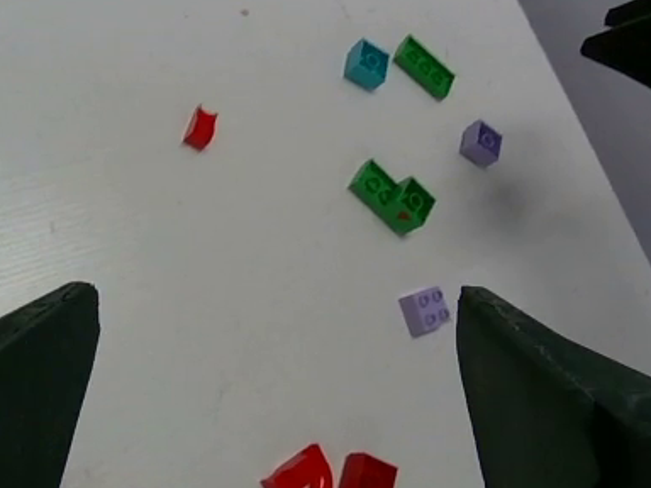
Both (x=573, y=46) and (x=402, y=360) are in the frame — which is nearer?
(x=402, y=360)

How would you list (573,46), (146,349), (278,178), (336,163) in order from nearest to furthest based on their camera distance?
(146,349) → (278,178) → (336,163) → (573,46)

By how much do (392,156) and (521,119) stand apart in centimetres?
20.2

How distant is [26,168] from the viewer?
1.375 feet

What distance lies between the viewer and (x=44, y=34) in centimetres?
45.0

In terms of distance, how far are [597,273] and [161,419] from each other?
49.9 cm

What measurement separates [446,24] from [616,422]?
2.232 feet

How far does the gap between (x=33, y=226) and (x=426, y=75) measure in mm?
395

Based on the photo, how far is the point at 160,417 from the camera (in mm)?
423

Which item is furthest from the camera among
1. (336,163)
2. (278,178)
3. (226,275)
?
(336,163)

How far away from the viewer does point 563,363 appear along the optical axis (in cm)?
9.9

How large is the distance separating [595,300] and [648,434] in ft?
2.236

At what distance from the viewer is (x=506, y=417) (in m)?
0.115

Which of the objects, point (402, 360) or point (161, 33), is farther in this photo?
point (402, 360)

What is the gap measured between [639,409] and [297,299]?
42.8cm

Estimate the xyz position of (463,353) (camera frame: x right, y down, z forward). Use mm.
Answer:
(30, 24, 146)

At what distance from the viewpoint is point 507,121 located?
2.332 feet

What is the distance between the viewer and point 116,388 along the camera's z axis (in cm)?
41.3

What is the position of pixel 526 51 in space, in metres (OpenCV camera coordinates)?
(0.231, -0.222, 0.768)

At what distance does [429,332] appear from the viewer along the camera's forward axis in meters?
0.559

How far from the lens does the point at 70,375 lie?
13.3 centimetres

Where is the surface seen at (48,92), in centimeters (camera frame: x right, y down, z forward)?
(-18.8, -10.3, 44.1)

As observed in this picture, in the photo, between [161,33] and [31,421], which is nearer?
[31,421]
